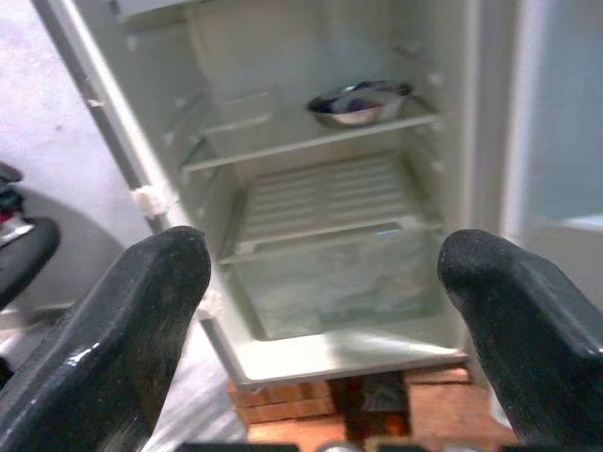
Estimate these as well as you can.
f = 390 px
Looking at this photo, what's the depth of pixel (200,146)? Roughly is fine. 61 centimetres
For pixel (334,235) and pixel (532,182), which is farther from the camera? Pixel (334,235)
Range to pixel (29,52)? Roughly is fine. 83 centimetres
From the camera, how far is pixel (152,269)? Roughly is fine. 7 centimetres
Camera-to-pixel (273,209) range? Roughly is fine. 73 centimetres
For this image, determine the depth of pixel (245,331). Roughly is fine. 73 centimetres
